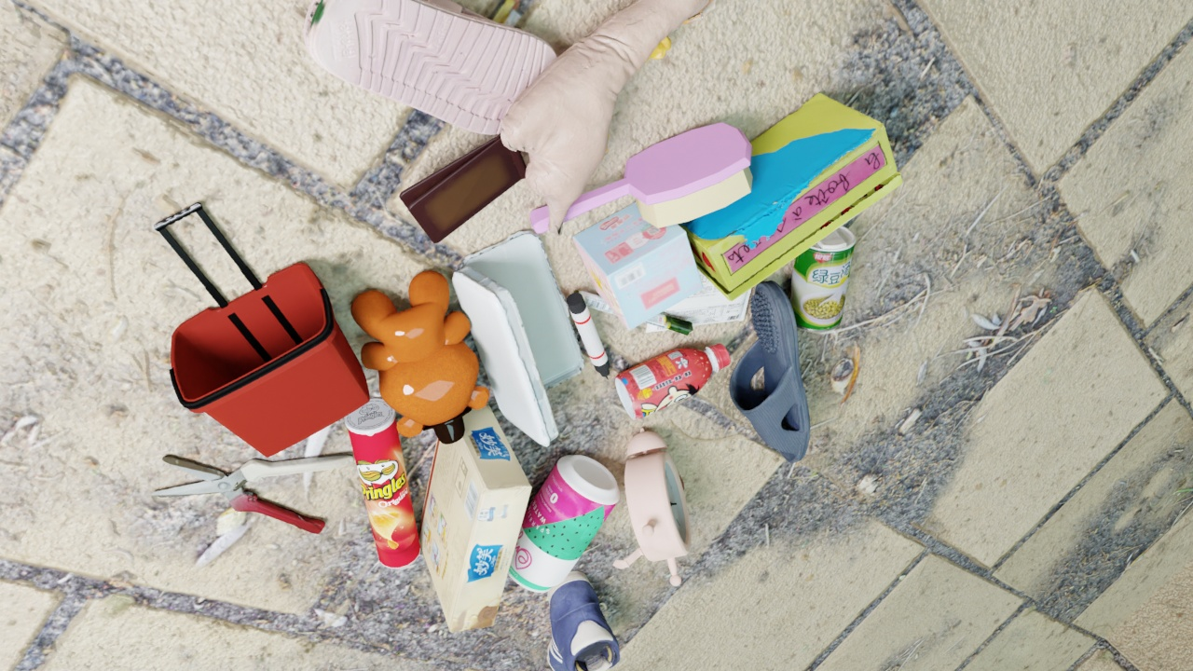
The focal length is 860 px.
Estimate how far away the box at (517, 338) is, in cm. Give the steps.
Edges: (485, 247), (556, 438)
Physical size ~ 21.1 cm
Size in the image = sqrt((556 - 485)**2 + (438 - 247)**2) = 204 px
Depth = focal length * physical size / size in the image = 860 * 21.1 / 204 = 89.0 cm
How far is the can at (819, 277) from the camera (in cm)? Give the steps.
Edges: (841, 226), (822, 330)
Physical size ~ 12.8 cm
Size in the image = sqrt((841 - 822)**2 + (330 - 226)**2) = 106 px
Depth = focal length * physical size / size in the image = 860 * 12.8 / 106 = 103.8 cm
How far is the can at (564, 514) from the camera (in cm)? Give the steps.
Edges: (600, 464), (518, 584)
Physical size ~ 18.2 cm
Size in the image = sqrt((600 - 518)**2 + (584 - 464)**2) = 145 px
Depth = focal length * physical size / size in the image = 860 * 18.2 / 145 = 107.9 cm
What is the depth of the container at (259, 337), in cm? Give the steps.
Edges: (180, 209), (297, 443)
Physical size ~ 23.0 cm
Size in the image = sqrt((297 - 180)**2 + (443 - 209)**2) = 262 px
Depth = focal length * physical size / size in the image = 860 * 23.0 / 262 = 75.5 cm
